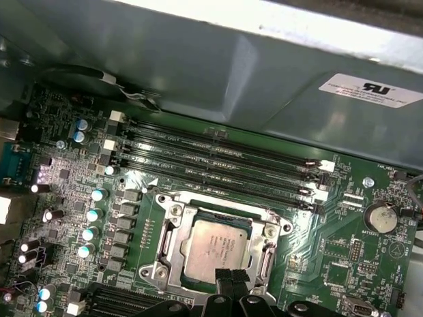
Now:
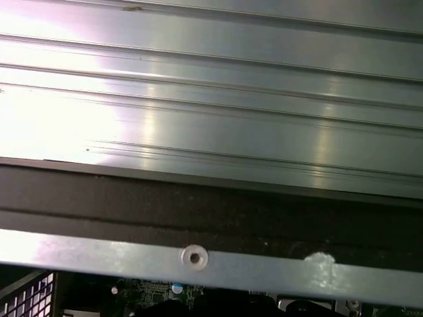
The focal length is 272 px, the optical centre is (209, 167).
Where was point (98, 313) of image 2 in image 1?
[9, 200]
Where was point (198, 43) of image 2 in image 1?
out of view
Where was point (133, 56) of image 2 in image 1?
out of view
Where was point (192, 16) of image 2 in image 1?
out of view
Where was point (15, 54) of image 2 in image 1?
out of view
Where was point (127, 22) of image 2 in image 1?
out of view
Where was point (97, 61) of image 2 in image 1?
out of view
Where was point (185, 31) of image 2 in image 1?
out of view
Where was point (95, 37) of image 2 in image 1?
out of view
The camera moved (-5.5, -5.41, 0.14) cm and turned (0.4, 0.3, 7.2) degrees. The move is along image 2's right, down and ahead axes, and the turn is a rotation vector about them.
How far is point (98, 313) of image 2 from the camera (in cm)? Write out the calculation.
Same point in image 1: (9, 200)
Lens distortion: small
Corrected for the turn = (9, 200) rotated by (-0.4, -0.3, -7.2) degrees = (12, 227)
Shift in x = 12 - 98 = -86 px
Pixels from centre = 12 - 209 = -197 px
Depth = (focal length * move right - pixels from centre * move ahead) / shift = (272 * (-5.5) - (-197) * 0.14) / (-86) = (-1496 - (-27.58)) / (-86) = -1468.42 / (-86) = 17.1 cm
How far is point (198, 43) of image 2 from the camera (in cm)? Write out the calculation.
Same point in image 1: out of view, so can't triangulate
Depth by eye: about 21.4 cm
